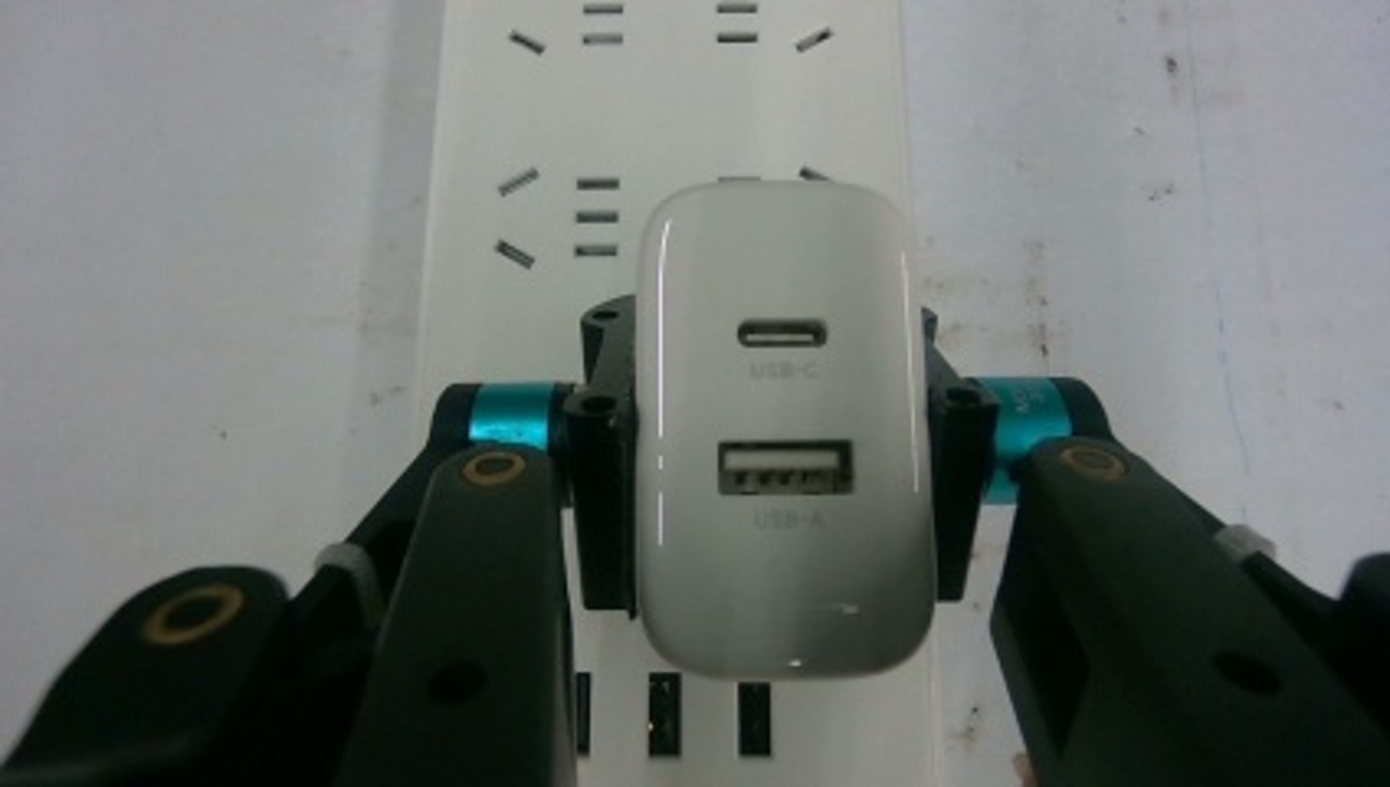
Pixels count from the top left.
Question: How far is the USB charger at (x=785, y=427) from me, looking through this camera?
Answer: 8.2cm

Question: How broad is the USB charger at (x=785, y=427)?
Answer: 3.4cm

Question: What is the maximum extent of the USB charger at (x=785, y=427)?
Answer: 5.9cm

